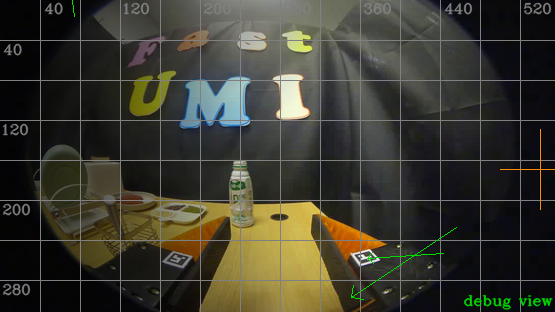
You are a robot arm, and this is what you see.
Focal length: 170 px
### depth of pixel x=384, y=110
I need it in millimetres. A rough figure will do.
580

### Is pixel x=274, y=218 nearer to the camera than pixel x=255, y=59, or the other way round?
pixel x=274, y=218

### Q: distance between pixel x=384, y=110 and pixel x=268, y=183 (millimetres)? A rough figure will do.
633

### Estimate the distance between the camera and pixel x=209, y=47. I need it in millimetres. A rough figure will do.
778

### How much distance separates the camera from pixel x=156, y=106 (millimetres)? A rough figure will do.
700

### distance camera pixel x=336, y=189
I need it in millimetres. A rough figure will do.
752

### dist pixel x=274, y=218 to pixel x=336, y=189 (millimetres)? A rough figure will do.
445

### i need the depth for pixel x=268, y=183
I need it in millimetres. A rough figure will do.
728

